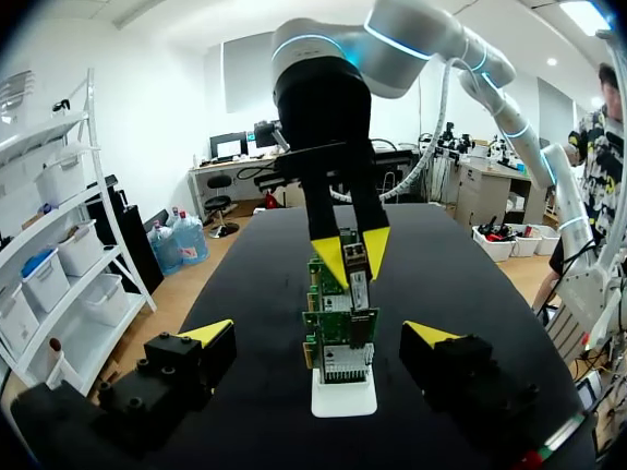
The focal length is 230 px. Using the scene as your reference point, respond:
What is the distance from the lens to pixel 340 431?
192 mm

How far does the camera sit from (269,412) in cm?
21.9

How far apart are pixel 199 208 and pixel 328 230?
3060mm

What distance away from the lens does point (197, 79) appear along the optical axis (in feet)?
7.804

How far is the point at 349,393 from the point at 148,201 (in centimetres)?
244.3

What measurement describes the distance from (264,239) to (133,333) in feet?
4.644

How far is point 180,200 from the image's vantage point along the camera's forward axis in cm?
240.9

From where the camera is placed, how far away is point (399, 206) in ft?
2.582

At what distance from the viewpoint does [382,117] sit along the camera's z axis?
8.735 ft

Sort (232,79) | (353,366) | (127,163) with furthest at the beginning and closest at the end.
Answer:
(232,79), (127,163), (353,366)

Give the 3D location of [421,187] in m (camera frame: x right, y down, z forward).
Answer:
(1.380, -0.622, 2.670)

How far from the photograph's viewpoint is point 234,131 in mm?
2912

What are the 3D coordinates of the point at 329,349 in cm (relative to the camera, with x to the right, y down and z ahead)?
(1.5, 10.6, 19.4)

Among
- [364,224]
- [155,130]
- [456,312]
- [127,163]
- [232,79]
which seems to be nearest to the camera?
[364,224]

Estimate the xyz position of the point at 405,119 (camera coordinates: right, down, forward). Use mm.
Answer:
(1227, -1570, 2643)

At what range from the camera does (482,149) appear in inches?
79.22

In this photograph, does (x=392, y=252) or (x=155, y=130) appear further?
(x=155, y=130)

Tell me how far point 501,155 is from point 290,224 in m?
3.062

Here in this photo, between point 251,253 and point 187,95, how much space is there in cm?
292.3

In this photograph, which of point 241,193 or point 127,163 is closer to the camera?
point 127,163

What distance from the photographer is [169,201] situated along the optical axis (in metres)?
2.206

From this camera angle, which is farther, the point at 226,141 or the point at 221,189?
the point at 221,189

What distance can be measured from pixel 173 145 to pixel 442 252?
2818 millimetres
